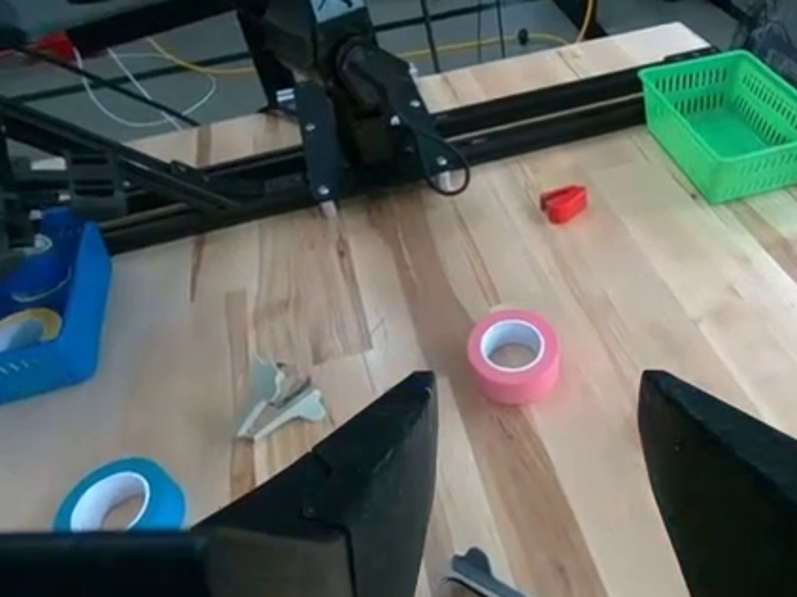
1. The gripper needs to line up with the blue tape roll seen at 131,477; what side-to-side move does that take?
Left: 0.224 m
2. How far ahead of the fingertips is the blue tape roll seen at 131,477, measured along the gripper's pointing direction?
0.203 m
3. Would the hand remain short of the pink tape roll seen at 508,327 following a 0.2 m forward move along its axis? Answer yes or no.
Yes
